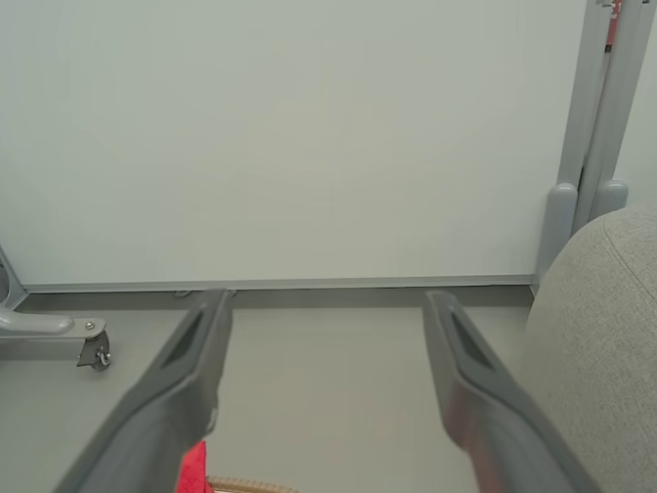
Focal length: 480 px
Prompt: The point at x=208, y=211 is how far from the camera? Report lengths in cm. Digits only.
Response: 76.6

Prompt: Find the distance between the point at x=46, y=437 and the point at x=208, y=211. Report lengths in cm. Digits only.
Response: 41.5

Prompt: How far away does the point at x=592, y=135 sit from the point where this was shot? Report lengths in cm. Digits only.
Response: 66.4

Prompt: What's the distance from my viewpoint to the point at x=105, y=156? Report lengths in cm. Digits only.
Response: 73.1

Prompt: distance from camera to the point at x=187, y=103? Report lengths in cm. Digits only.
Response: 67.6

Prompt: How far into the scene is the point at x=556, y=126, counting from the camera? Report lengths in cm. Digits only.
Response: 65.6

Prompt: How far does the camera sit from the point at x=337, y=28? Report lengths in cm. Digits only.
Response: 61.4

